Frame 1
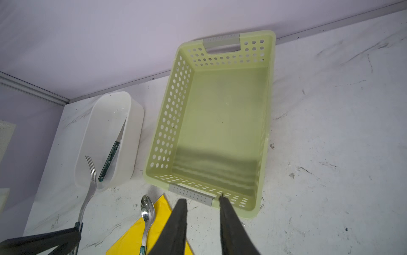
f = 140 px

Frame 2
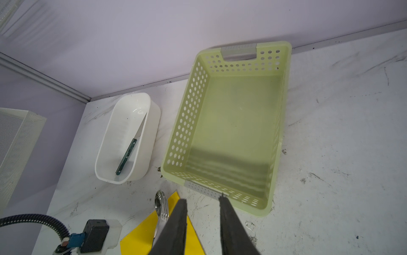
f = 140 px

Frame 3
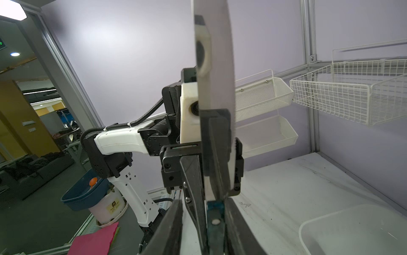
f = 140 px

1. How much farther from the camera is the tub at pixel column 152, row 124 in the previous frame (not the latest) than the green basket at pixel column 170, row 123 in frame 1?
4.0 inches
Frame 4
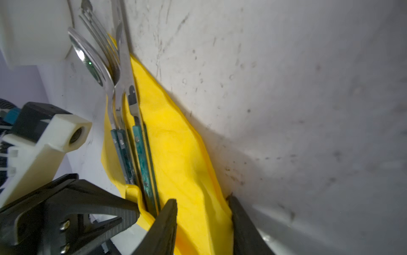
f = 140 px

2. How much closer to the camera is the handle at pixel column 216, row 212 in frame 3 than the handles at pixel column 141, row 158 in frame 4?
2.7 inches
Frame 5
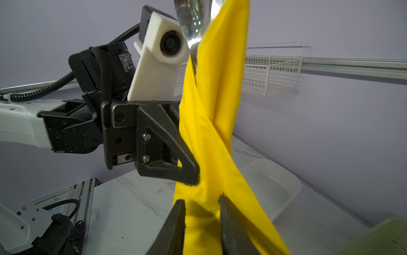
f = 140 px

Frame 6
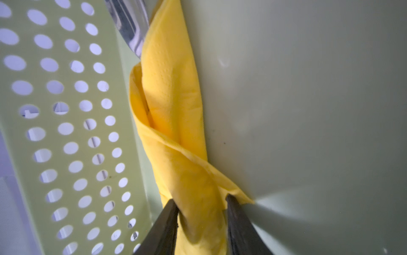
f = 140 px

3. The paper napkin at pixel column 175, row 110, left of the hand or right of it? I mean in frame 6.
Left
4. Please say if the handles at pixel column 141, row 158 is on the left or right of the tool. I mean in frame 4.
Left
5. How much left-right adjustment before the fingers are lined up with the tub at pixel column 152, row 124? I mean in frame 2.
5.5 inches to the left
